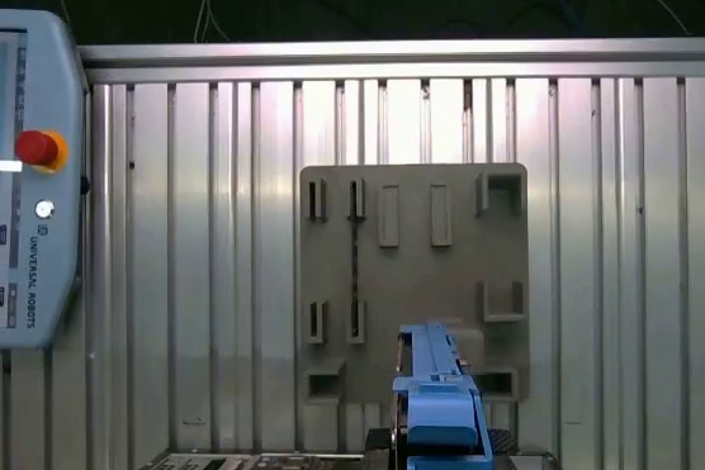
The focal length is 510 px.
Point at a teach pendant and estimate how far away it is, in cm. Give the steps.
Location: (32, 177)
Edges: (42, 12), (42, 347)
Span in pixels = 347 − 12 = 335 px
Physical span ≈ 29.4 cm
Depth = focal length × physical span / span in pixels = 510 × 29.4 / 335 = 44.8 cm
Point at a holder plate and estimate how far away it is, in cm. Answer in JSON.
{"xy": [412, 279], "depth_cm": 46.0}
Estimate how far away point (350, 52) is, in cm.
47.0
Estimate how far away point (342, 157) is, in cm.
47.1
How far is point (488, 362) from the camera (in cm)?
46.0
